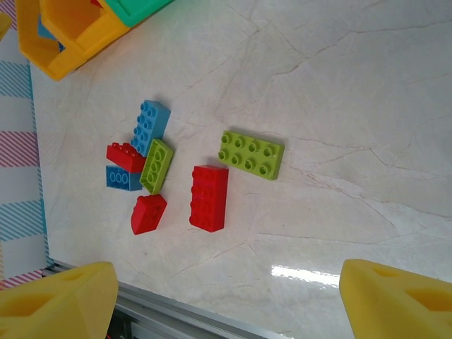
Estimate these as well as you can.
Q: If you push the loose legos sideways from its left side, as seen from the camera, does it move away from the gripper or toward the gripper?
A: toward the gripper
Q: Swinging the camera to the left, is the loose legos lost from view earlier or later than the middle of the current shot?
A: later
